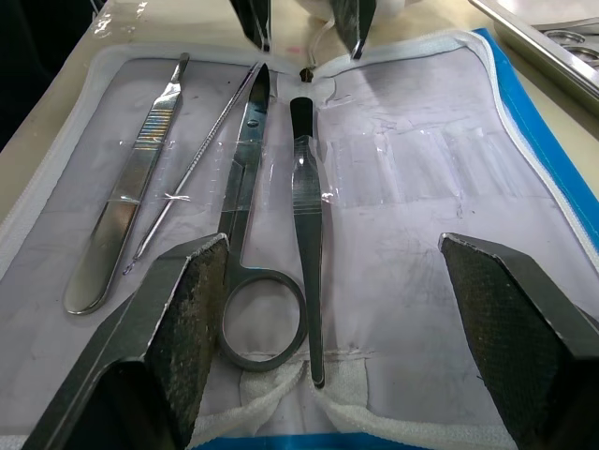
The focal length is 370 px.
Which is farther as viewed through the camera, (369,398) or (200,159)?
(200,159)

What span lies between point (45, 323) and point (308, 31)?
0.173 meters

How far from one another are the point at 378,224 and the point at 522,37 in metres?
0.130

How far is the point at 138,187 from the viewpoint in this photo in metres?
0.108

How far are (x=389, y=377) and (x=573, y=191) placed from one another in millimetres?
75

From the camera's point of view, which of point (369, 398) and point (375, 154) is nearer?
point (369, 398)

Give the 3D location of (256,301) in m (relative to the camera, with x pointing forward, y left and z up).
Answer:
(0.092, 0.011, -0.020)

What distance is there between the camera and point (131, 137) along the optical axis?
124 mm

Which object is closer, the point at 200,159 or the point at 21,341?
the point at 21,341

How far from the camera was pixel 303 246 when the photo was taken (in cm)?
9.6

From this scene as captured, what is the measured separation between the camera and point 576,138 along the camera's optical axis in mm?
121

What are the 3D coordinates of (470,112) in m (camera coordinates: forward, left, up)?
(0.127, -0.060, 0.038)

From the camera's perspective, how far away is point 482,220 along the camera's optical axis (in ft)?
0.330

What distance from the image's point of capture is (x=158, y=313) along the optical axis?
0.203 ft

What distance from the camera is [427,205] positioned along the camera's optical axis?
0.104 meters

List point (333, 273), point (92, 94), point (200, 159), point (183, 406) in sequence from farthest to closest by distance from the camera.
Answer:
point (92, 94)
point (200, 159)
point (333, 273)
point (183, 406)

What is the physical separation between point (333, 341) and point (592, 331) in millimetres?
49

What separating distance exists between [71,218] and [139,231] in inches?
0.80

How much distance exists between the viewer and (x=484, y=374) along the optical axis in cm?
7.6

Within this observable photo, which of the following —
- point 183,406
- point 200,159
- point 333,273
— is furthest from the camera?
point 200,159

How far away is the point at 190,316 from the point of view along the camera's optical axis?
0.078 m

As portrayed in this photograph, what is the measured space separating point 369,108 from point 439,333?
0.083 m

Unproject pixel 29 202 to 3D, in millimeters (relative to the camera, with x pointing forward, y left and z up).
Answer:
(108, 81, 6)
